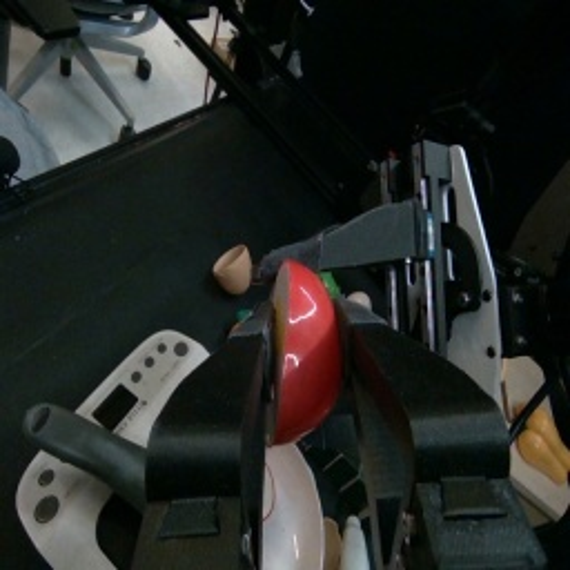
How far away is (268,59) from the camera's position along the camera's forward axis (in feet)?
2.128

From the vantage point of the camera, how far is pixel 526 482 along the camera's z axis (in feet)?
0.953

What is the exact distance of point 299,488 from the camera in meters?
0.254

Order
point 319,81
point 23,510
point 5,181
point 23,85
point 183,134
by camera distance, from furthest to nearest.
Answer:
point 23,85 → point 319,81 → point 183,134 → point 5,181 → point 23,510

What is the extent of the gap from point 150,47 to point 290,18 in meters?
1.150

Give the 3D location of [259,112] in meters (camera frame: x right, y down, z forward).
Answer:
(-0.044, -0.205, 0.556)

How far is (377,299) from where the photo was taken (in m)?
0.485

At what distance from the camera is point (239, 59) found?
0.657m

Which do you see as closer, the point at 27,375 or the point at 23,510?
the point at 23,510

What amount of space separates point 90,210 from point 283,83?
1.422 feet

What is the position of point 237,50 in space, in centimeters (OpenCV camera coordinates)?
(-9.6, -33.5, 66.5)

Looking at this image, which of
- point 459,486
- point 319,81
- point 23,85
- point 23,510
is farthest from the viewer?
point 23,85

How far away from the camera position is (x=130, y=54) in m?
1.349

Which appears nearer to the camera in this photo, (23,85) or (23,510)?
(23,510)

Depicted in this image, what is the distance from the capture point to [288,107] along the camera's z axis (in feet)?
2.054

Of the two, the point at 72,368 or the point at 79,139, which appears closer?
the point at 72,368

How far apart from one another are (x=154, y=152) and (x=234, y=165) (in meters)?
0.108

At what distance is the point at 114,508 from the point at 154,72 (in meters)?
1.511

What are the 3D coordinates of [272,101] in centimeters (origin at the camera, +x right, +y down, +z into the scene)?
(-2.5, -23.8, 60.6)

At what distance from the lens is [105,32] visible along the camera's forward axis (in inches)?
43.40

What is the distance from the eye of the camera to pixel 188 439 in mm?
73

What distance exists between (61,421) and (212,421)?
0.562 ft

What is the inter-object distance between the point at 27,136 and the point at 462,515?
0.642 m
